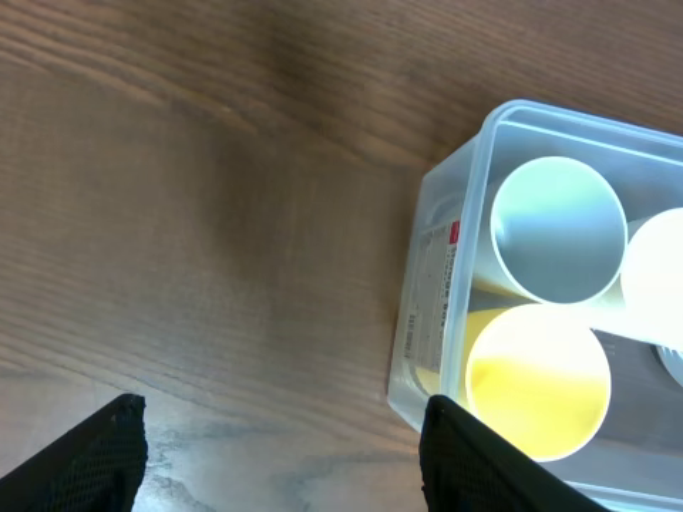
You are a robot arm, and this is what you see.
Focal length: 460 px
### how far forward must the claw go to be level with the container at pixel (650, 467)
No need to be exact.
15cm

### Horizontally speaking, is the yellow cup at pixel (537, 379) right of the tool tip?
yes

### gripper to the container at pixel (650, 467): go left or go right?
right

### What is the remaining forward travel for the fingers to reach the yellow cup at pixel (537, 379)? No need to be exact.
12cm

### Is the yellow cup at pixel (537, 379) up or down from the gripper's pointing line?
down

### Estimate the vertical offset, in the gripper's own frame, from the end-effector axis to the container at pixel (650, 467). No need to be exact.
down: 20cm

